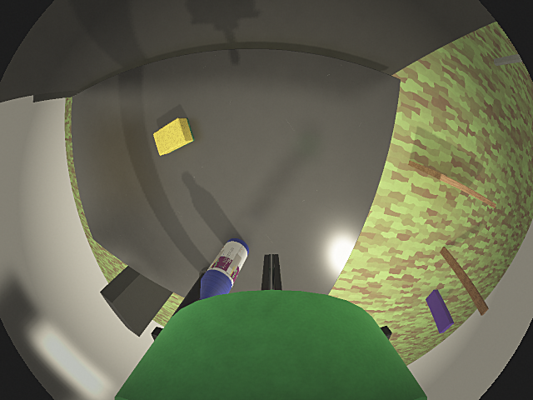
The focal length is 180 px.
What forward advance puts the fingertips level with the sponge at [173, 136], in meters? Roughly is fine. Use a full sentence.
Along the tool axis, the sponge at [173, 136] sits beyond the tool tip by 0.21 m.

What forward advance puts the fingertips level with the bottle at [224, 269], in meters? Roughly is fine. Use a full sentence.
Along the tool axis, the bottle at [224, 269] sits beyond the tool tip by 0.19 m.

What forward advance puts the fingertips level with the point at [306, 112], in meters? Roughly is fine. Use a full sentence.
Along the tool axis, the point at [306, 112] sits beyond the tool tip by 0.18 m.

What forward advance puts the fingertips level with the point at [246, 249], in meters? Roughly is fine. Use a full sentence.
Along the tool axis, the point at [246, 249] sits beyond the tool tip by 0.28 m.

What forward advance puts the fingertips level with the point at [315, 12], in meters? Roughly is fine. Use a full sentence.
Along the tool axis, the point at [315, 12] sits beyond the tool tip by 0.04 m.

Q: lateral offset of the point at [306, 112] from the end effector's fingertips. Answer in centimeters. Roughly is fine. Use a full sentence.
The sideways correction needed to align the end effector with the point at [306, 112] is 7 cm right.

